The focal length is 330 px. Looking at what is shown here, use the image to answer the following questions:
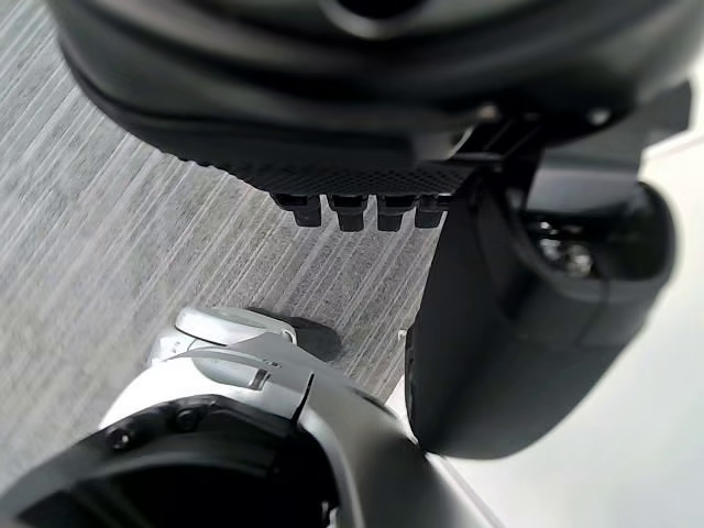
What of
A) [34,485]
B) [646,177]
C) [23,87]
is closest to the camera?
[34,485]

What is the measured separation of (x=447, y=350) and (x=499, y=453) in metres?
0.030

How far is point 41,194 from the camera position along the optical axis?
0.519 meters

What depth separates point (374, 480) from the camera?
0.087m

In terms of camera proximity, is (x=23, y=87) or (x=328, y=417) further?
(x=23, y=87)

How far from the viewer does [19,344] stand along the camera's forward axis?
1.682ft

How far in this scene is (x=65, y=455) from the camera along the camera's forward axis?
75 millimetres

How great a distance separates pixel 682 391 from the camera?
0.222 metres

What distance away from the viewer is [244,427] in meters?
0.087

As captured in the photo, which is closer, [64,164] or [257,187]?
[257,187]

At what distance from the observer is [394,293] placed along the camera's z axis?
0.631m

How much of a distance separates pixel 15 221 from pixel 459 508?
74.0 centimetres

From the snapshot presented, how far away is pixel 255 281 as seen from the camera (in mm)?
583

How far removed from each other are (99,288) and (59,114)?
29.2 cm

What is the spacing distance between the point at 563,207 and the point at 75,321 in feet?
2.309

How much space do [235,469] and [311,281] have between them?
53.1cm

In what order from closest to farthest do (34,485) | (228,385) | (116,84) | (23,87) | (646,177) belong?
(116,84) < (34,485) < (228,385) < (646,177) < (23,87)

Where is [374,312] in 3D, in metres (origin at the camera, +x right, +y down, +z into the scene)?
(0.013, 0.061, 0.623)

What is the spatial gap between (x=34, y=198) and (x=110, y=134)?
15.7 cm

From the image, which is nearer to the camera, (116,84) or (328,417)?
(116,84)

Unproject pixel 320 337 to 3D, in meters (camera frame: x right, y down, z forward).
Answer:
(-0.087, 0.104, 0.600)

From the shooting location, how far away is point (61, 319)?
20.69 inches

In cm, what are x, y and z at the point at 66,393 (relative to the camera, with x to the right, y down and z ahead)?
(-49.4, 18.4, 52.8)
